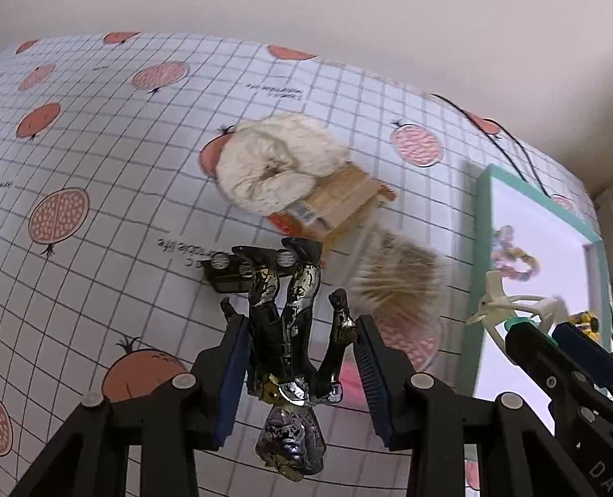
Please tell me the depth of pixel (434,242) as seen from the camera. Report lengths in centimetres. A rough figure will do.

27 centimetres

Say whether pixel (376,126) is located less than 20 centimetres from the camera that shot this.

no

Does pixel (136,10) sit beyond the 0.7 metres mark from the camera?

no

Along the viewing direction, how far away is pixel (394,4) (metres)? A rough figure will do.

0.31 metres

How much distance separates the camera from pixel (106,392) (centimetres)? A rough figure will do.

17 centimetres

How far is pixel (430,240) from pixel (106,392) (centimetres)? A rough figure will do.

30 centimetres

